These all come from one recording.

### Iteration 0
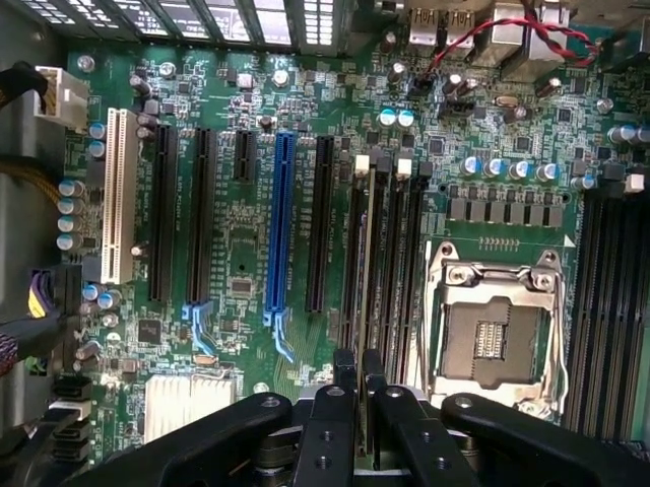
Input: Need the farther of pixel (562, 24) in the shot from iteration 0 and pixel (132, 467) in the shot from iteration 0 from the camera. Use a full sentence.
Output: Of pixel (562, 24) in the shot from iteration 0 and pixel (132, 467) in the shot from iteration 0, the camera is farther from pixel (562, 24) in the shot from iteration 0.
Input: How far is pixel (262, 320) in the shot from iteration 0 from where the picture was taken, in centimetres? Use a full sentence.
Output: The camera is separated from pixel (262, 320) in the shot from iteration 0 by 21.2 cm.

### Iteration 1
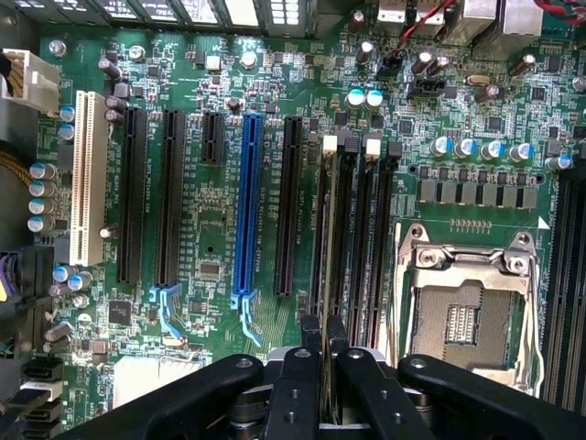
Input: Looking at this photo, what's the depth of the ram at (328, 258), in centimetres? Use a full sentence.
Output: The picture puts the ram at (328, 258) at a depth of 18.3 cm.
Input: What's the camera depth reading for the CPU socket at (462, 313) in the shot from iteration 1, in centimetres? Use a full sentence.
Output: Judging by eye, the CPU socket at (462, 313) in the shot from iteration 1 is 18.6 cm from the camera.

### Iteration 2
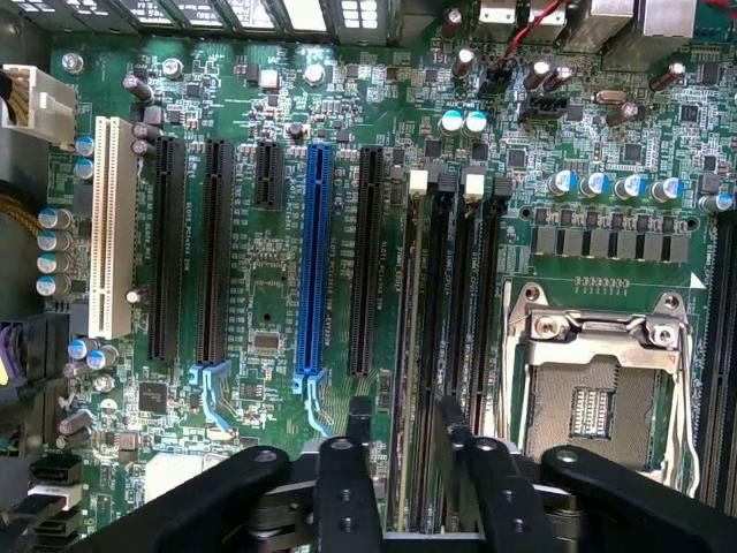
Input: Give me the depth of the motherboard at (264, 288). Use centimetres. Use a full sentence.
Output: From the viewpoint of this photo, the motherboard at (264, 288) is 18.6 cm away.

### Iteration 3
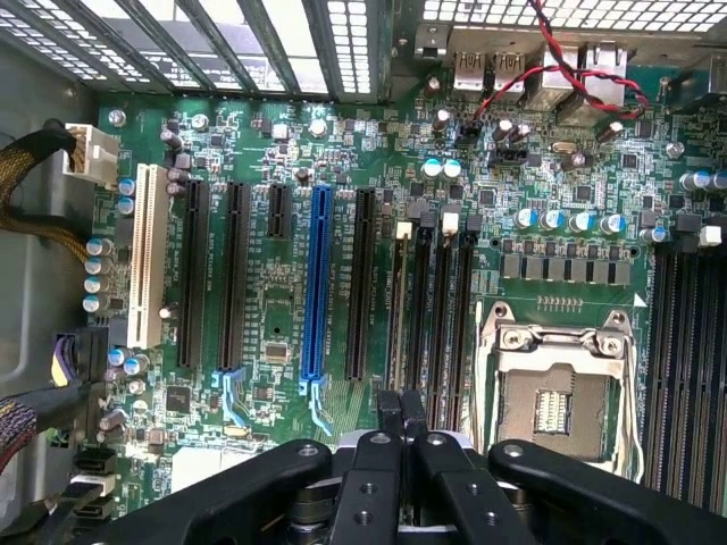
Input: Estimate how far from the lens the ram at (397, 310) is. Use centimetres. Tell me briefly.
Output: The depth at the ram at (397, 310) is 21.3 cm.
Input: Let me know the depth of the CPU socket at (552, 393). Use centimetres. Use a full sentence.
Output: The camera sees the CPU socket at (552, 393) at a depth of 21.1 cm.

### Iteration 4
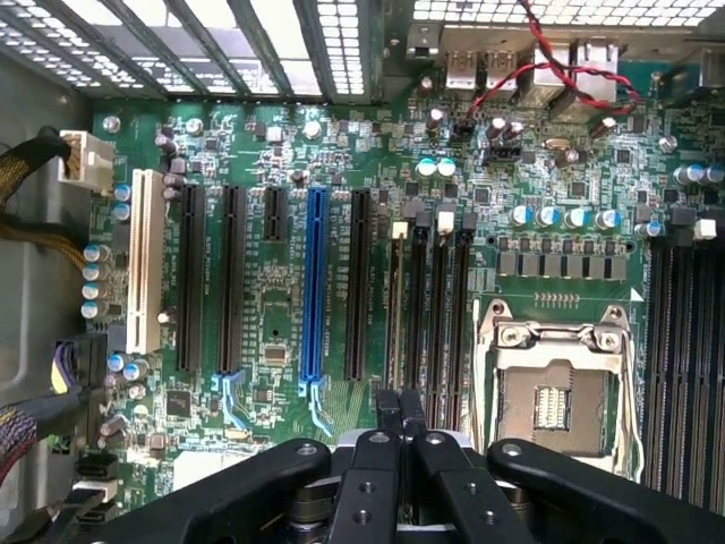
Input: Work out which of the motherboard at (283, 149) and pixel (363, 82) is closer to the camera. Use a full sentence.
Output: Out of the motherboard at (283, 149) and pixel (363, 82), closest to the camera is pixel (363, 82).
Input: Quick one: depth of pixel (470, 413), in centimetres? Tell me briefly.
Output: Pixel (470, 413) is at a depth of 21.1 cm.
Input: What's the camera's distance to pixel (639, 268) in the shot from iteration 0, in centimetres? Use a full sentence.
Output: Pixel (639, 268) in the shot from iteration 0 lies at roughly 20.9 cm from the camera.
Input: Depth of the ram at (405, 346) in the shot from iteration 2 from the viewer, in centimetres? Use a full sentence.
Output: The depth of the ram at (405, 346) in the shot from iteration 2 is 18.3 cm.
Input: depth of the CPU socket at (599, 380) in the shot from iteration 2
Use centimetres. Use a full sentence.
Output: Along the camera's viewing axis, the CPU socket at (599, 380) in the shot from iteration 2 is 18.1 cm out.
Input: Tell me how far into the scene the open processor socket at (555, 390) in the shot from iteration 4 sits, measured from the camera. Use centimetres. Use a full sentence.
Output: Looking through the camera, the open processor socket at (555, 390) in the shot from iteration 4 is about 21.1 cm away.
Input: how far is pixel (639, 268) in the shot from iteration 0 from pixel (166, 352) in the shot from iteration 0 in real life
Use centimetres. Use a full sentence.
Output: Between pixel (166, 352) in the shot from iteration 0 and pixel (639, 268) in the shot from iteration 0, the distance is 25.5 cm.
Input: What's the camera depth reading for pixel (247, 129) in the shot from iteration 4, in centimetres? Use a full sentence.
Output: Pixel (247, 129) in the shot from iteration 4 lies at roughly 21.7 cm from the camera.
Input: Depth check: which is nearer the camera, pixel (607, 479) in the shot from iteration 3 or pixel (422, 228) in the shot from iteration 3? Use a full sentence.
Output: Of pixel (607, 479) in the shot from iteration 3 and pixel (422, 228) in the shot from iteration 3, the camera is closer to pixel (607, 479) in the shot from iteration 3.
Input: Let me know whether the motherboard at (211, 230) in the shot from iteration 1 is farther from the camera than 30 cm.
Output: nope
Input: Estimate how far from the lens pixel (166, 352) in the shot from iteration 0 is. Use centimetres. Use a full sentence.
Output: The depth at pixel (166, 352) in the shot from iteration 0 is 21.2 cm.
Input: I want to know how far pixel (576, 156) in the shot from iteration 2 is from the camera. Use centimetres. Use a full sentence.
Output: From the lens, pixel (576, 156) in the shot from iteration 2 is about 17.9 cm away.
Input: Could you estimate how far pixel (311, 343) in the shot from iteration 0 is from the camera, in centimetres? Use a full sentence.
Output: The range from the camera to pixel (311, 343) in the shot from iteration 0 is 21.3 cm.
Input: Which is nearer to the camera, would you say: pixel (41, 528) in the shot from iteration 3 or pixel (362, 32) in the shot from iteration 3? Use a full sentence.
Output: In the comparison between pixel (41, 528) in the shot from iteration 3 and pixel (362, 32) in the shot from iteration 3, the closer to the camera is pixel (362, 32) in the shot from iteration 3.
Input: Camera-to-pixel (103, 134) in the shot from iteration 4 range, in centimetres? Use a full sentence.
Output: Pixel (103, 134) in the shot from iteration 4 appears at a camera distance of 21.8 cm.
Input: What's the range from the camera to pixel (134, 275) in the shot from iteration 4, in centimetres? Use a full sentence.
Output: The depth of pixel (134, 275) in the shot from iteration 4 is 20.4 cm.
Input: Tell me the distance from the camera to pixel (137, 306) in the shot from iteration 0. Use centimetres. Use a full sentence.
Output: The range from the camera to pixel (137, 306) in the shot from iteration 0 is 21.1 cm.
